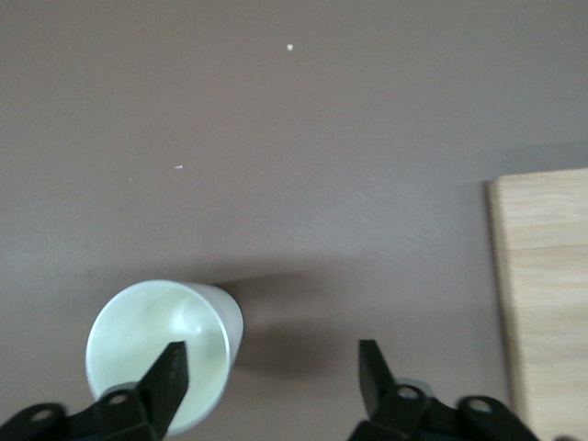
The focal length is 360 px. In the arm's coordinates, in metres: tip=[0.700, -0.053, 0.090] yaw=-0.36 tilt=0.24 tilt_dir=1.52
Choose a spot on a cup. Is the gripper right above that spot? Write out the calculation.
Cup: at (152, 314)
Spot straight below the gripper: (289, 319)
Error right in the picture ≈ -0.085 m
Error up in the picture ≈ 0.010 m
Picture right, in the arm's axes = (cos(yaw), sin(yaw)) = (cos(-0.36), sin(-0.36)) = (0.936, -0.352)
Picture up, in the arm's axes = (-sin(yaw), cos(yaw)) = (0.352, 0.936)
Move = error right × picture right + error up × picture up = -0.085 × (0.936, -0.352) + 0.010 × (0.352, 0.936) = (-0.076, 0.039) m
New position = tip + move = (0.700, -0.053) + (-0.076, 0.039) = (0.624, -0.014) m
Distance to move = √((-0.076)² + 0.039²) = 0.085 m
Lined up (within 0.02 m)? 0.085 ≥ 0.02, so no
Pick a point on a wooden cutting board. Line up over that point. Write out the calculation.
Wooden cutting board: at (539, 209)
Spot straight below the gripper: (289, 319)
Error right in the picture ≈ 0.171 m
Error up in the picture ≈ 0.073 m
Picture right, in the arm's axes = (cos(yaw), sin(yaw)) = (cos(-0.36), sin(-0.36)) = (0.936, -0.352)
Picture up, in the arm's axes = (-sin(yaw), cos(yaw)) = (0.352, 0.936)
Move = error right × picture right + error up × picture up = 0.171 × (0.936, -0.352) + 0.073 × (0.352, 0.936) = (0.186, 0.008) m
New position = tip + move = (0.700, -0.053) + (0.186, 0.008) = (0.886, -0.045) m
Distance to move = √(0.186² + 0.008²) = 0.186 m
Already lined up (within 0.02 m)? 0.186 ≥ 0.02, so no
